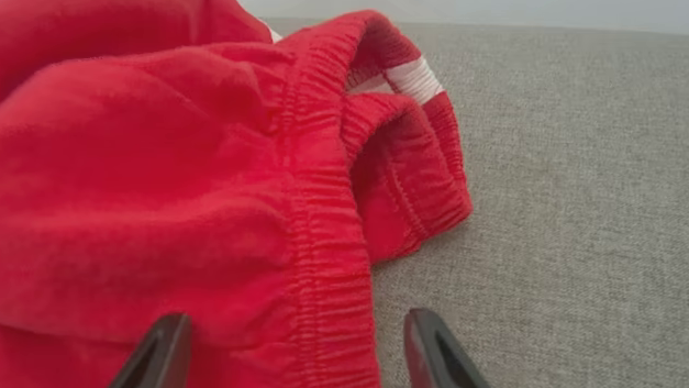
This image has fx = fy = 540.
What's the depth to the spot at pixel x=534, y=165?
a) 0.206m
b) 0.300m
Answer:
a
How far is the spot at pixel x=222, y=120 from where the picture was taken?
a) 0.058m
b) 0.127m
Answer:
b
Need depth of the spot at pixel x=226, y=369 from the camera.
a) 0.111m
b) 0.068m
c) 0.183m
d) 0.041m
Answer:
a
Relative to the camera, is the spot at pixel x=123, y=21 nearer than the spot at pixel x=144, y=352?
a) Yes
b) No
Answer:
b
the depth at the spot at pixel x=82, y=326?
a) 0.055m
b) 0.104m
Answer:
b
